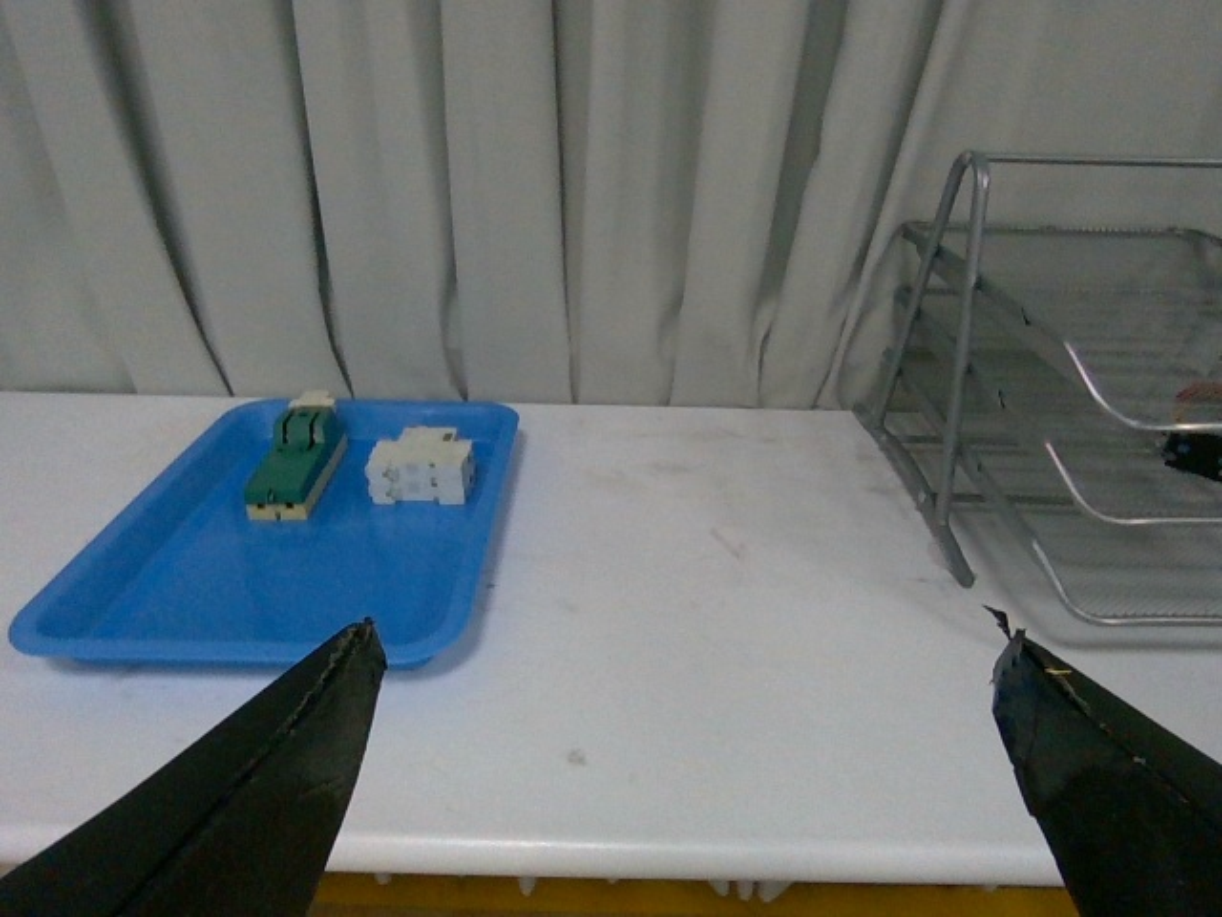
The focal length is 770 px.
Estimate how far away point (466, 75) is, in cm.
57.4
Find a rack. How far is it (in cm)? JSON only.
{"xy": [1079, 358], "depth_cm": 41.2}
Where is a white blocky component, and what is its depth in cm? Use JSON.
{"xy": [426, 463], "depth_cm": 57.9}
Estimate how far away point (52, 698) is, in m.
0.427
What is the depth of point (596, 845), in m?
0.355
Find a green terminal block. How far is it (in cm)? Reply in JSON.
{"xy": [287, 486], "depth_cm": 57.1}
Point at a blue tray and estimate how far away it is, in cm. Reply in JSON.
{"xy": [184, 583], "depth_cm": 51.3}
